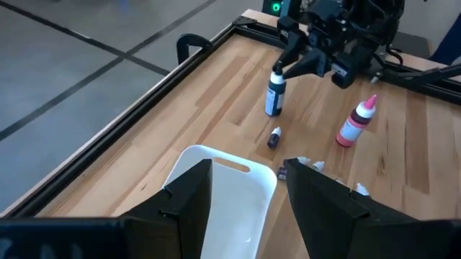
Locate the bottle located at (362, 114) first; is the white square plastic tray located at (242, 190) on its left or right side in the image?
left
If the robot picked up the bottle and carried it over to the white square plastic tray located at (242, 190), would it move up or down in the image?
down
